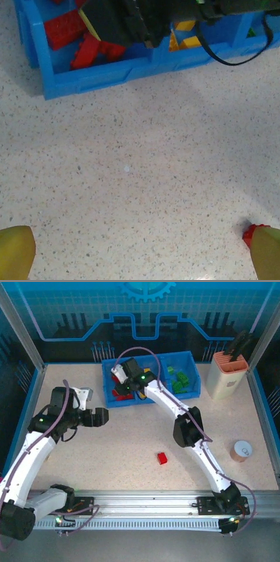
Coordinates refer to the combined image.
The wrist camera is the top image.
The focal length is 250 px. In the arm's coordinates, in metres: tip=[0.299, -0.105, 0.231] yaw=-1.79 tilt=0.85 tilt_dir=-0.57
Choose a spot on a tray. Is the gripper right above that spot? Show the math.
Tray: at (95, 70)
Spot straight below the gripper: (75, 233)
Error right in the picture ≈ 0.002 m
Error up in the picture ≈ 0.190 m
Picture right, in the arm's axes = (cos(yaw), sin(yaw)) = (cos(-1.79), sin(-1.79)) = (-0.217, -0.976)
Picture up, in the arm's axes = (-sin(yaw), cos(yaw)) = (0.976, -0.217)
Move = error right × picture right + error up × picture up = 0.002 × (-0.217, -0.976) + 0.190 × (0.976, -0.217) = (0.185, -0.043) m
Target = tip + move = (0.299, -0.105) + (0.185, -0.043) = (0.484, -0.148) m
Distance to move = √(0.185² + (-0.043)²) = 0.190 m
Lined up (within 0.02 m)? 0.190 ≥ 0.02, so no
